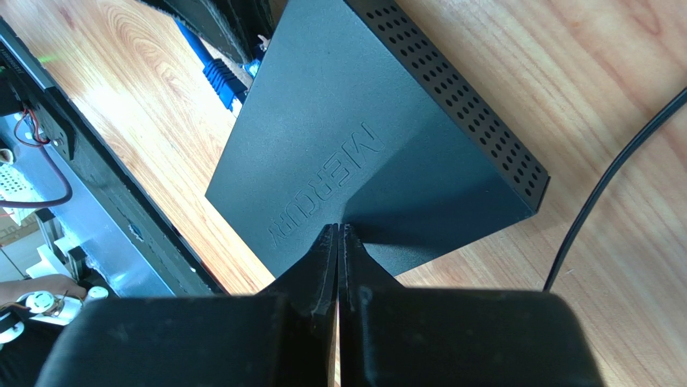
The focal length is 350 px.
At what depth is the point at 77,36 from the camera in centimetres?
27.1

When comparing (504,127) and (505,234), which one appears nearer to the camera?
(504,127)

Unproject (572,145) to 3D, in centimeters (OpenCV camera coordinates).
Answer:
(7.2, -1.4, 10.6)

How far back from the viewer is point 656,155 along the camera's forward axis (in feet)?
0.312

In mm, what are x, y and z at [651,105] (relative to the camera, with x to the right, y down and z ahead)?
(83, -23, 91)

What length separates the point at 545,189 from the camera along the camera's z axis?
11.1 centimetres

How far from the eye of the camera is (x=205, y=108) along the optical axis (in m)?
0.216

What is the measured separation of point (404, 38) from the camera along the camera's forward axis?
0.349ft

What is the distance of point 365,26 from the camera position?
100 mm

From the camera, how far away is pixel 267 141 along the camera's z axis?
0.488 ft

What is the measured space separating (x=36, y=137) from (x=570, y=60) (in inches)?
23.17

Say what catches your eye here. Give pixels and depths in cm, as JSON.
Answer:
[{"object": "plug", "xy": [226, 79], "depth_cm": 15.9}]

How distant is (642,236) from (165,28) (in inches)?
9.55

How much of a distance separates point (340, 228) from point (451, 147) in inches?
2.23

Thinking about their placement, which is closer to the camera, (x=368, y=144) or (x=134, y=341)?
(x=134, y=341)

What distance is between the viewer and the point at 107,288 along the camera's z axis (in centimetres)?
80.8

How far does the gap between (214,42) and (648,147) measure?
0.472 feet

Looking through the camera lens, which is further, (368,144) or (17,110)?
(17,110)
